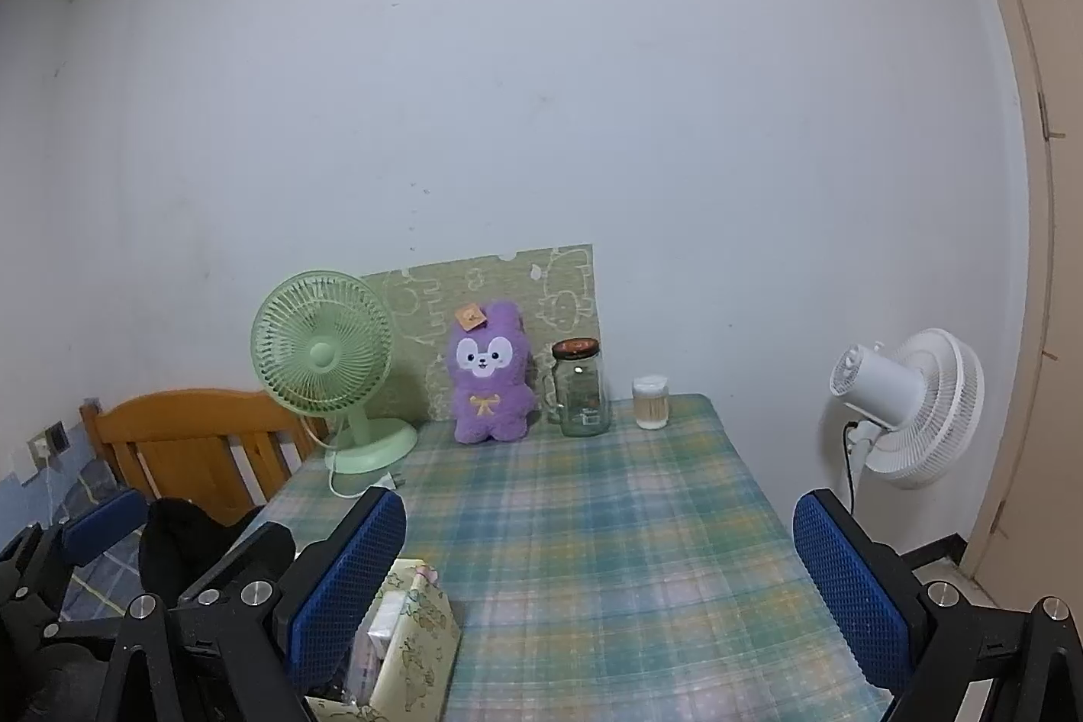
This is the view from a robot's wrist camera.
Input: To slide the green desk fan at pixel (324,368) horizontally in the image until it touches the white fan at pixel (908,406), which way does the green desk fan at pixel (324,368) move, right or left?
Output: Right
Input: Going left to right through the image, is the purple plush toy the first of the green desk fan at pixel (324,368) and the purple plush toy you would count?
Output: No
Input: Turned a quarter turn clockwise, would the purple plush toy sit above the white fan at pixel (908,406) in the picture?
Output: Yes
